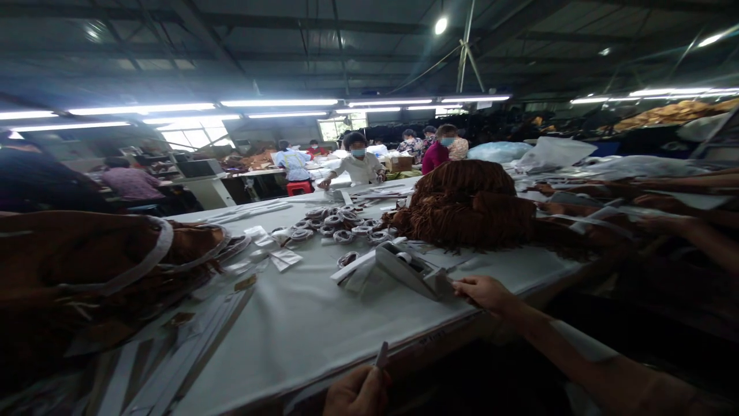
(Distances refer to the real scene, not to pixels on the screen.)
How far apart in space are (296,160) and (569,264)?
3058mm

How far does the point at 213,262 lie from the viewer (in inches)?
24.67

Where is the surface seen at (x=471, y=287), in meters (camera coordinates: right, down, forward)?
(0.207, 0.206, 0.350)

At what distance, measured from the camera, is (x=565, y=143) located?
4.610 ft

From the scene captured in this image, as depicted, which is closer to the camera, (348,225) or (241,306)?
(241,306)

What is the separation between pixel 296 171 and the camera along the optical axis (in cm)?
301.2

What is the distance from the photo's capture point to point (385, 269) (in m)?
0.548

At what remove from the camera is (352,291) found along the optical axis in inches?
19.54

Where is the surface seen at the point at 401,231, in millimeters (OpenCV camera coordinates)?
(151, 129, 768)

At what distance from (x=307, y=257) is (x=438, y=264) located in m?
0.455

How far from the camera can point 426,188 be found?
0.759m

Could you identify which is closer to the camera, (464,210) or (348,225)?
(464,210)

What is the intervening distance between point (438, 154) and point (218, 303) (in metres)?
2.194

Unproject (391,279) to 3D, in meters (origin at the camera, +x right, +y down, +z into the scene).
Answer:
(0.072, 0.272, 0.517)

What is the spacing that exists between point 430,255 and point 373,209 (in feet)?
1.648

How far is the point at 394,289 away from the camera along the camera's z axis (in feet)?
1.585

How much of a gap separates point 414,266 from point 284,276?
0.419 metres

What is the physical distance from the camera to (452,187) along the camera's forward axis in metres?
0.668

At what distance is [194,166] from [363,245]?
237.5 cm

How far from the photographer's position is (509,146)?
3009 mm

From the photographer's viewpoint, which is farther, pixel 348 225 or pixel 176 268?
pixel 348 225
